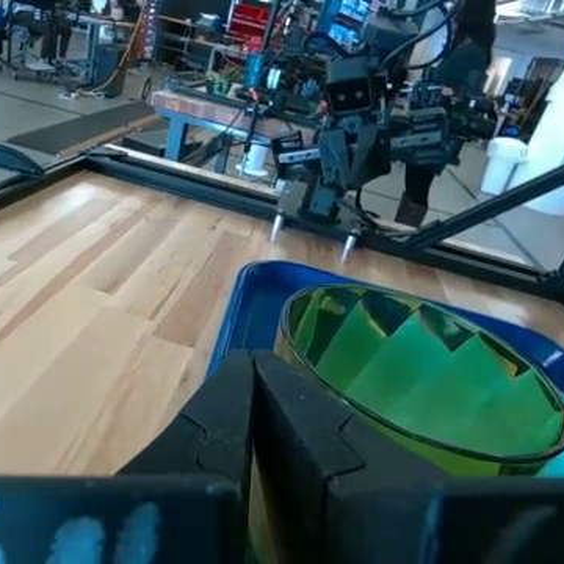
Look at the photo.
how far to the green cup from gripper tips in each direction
7.4cm right, 4.2cm down, 7.1cm forward
